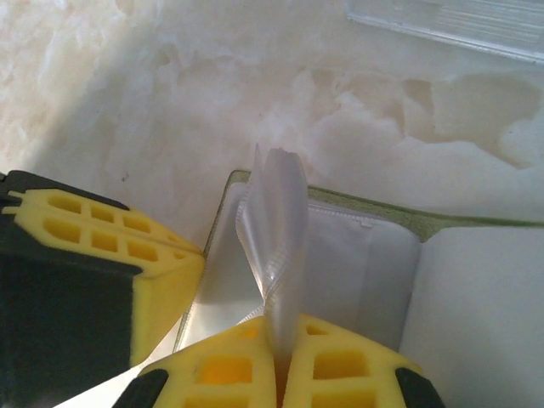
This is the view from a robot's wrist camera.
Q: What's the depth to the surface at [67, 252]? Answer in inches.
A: It's 3.4 in away.
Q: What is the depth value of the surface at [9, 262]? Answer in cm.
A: Roughly 7.5 cm from the viewpoint.
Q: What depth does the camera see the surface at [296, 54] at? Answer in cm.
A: About 13.9 cm from the camera.
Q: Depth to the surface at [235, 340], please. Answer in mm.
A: Looks like 75 mm.
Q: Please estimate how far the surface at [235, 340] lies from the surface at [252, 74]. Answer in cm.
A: It comes to 11.5 cm.
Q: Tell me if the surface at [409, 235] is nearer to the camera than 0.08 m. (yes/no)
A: no
